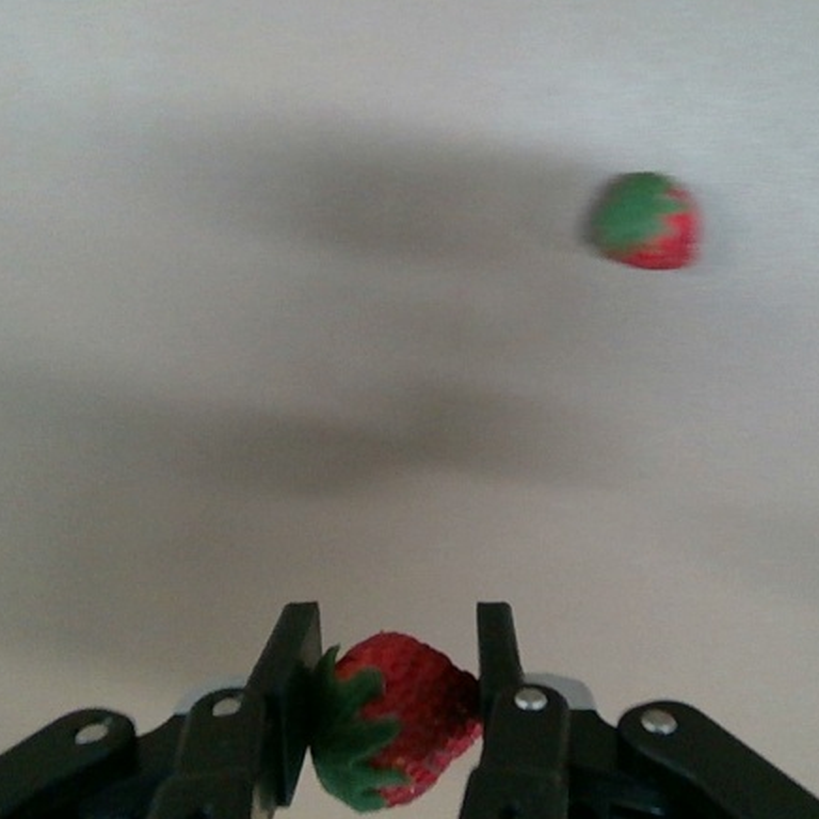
- Looking at the strawberry at <642, 224>, how wide is it, in metres?
= 0.036
